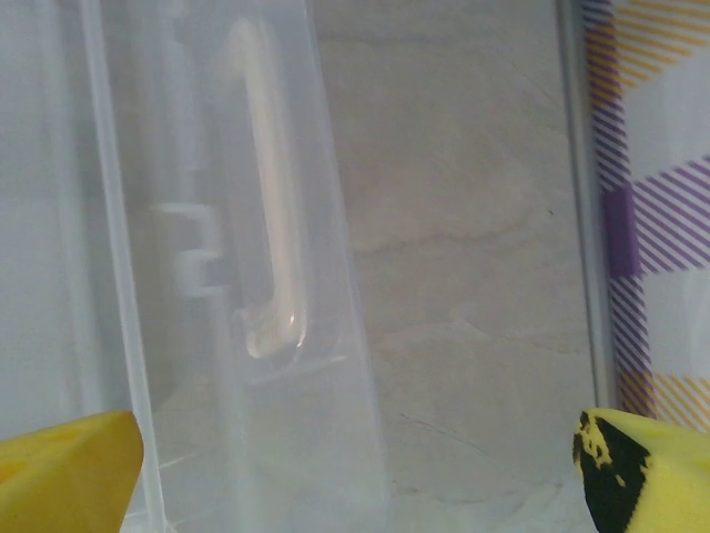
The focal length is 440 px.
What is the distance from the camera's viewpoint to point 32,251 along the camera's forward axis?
0.882 ft

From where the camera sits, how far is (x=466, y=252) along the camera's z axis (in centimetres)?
34.2

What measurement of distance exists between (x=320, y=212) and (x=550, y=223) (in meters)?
0.20

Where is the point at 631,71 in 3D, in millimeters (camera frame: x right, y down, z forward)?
(266, -185, 408)

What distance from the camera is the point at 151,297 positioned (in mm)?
283

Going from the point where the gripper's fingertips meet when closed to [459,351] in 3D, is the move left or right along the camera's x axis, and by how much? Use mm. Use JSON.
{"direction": "right", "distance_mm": 82}

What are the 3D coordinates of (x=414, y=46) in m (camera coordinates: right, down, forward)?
(0.053, -0.181, 0.354)

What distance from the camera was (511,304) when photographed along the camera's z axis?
34.5 cm

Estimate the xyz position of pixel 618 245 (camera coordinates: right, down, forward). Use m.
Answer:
(0.260, -0.021, 0.418)

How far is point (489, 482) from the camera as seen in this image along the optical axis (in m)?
0.32

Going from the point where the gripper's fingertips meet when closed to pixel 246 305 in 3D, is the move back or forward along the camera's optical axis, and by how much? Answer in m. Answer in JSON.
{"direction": "forward", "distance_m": 0.204}

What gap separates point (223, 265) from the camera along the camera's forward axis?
0.30m

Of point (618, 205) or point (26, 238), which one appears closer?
point (26, 238)

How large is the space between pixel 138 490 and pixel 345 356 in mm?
155

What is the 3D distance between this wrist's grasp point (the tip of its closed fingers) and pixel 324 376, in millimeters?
216

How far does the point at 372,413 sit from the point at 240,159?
0.20m

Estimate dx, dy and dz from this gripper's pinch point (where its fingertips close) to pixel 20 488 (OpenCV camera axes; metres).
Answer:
(-0.049, -0.004, -0.031)

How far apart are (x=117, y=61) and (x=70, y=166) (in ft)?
0.26

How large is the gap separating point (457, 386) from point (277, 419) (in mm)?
134

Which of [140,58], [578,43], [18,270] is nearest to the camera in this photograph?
[18,270]

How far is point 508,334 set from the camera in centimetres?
34.1

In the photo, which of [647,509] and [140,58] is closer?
[647,509]

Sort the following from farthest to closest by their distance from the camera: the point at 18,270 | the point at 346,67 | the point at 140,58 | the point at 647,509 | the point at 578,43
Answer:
the point at 578,43
the point at 346,67
the point at 140,58
the point at 18,270
the point at 647,509

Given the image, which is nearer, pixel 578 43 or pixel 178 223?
pixel 178 223

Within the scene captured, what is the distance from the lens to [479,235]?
0.35 meters

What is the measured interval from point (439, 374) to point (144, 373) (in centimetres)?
20.4

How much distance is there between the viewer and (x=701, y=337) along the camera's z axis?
0.34 m
